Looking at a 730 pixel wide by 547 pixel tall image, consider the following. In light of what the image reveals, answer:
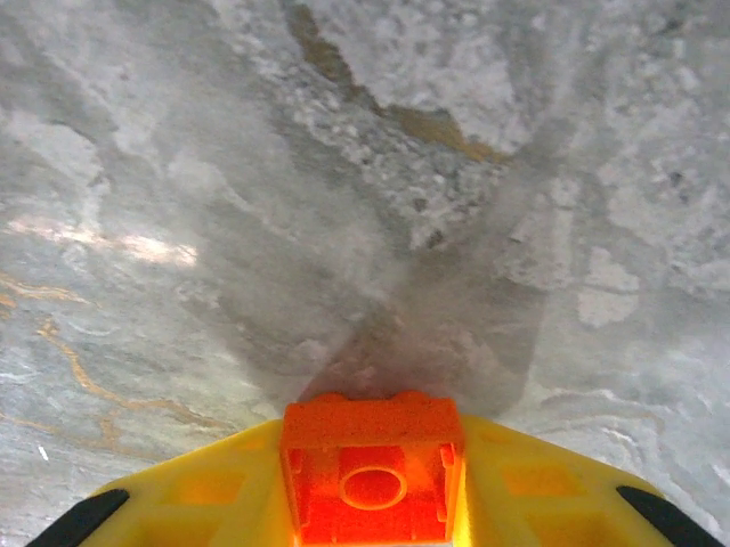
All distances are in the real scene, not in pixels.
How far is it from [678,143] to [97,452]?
12.4cm

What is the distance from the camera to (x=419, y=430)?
0.261 feet

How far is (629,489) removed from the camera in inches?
2.43

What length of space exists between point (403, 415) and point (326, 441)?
15 millimetres

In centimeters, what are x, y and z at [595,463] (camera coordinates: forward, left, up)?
(6.9, -3.6, -3.0)

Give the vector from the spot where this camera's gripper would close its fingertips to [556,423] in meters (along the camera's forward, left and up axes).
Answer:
(0.003, -0.040, 0.003)

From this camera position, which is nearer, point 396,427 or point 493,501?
point 493,501

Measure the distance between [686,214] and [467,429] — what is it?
5.3cm

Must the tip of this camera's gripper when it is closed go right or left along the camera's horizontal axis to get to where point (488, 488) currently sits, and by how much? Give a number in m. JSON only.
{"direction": "right", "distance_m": 0.016}

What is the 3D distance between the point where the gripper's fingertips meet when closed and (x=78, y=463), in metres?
0.064

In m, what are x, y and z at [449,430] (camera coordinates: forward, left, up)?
(0.080, -0.015, -0.028)

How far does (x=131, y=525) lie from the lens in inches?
2.19

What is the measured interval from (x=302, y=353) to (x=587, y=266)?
53 millimetres

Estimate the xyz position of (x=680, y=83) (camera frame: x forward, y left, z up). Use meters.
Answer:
(0.063, -0.045, 0.027)

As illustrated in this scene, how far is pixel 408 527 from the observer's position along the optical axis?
0.089 m

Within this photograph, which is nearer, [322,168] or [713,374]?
[322,168]

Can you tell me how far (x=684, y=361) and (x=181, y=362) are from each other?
9.9 cm

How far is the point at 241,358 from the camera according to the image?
84 mm

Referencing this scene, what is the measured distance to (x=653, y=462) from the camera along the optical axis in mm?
105

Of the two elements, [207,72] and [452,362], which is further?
[452,362]

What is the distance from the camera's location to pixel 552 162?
0.068 m

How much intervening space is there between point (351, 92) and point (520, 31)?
0.078ft

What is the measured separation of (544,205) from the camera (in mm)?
71

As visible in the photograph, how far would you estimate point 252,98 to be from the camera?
0.061 m
